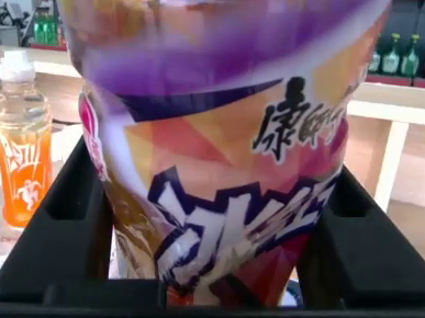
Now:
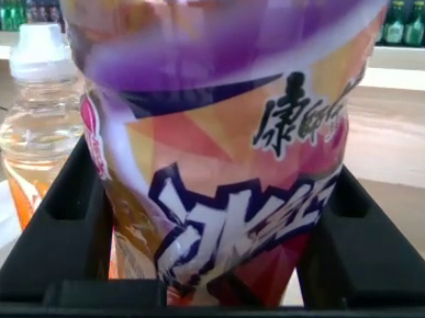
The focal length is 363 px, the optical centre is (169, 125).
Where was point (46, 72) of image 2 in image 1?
[15, 77]
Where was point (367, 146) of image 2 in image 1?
hidden
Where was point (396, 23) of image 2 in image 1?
[392, 54]
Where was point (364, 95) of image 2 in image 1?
hidden
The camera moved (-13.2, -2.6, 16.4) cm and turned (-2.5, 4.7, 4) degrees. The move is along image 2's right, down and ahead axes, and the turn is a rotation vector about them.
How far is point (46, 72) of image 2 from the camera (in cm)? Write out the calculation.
Match in image 1: (15, 77)
Lens distortion: small
Without the rotation = (15, 77) rotated by (2.5, -4.7, -4) degrees = (-26, 71)
Disparity in x = -26 - 46 = -72 px
Pixels from centre = -26 - 169 = -195 px
Depth = (focal length * move right - pixels from centre * move ahead) / disparity = (363 * (-13.2) - (-195) * 16.4) / (-72) = (-4791.6 - (-3198)) / (-72) = -1593.6 / (-72) = 22.1 cm
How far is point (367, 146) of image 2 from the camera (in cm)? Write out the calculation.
Match in image 1: hidden, so can't triangulate
Depth by eye: about 48.7 cm
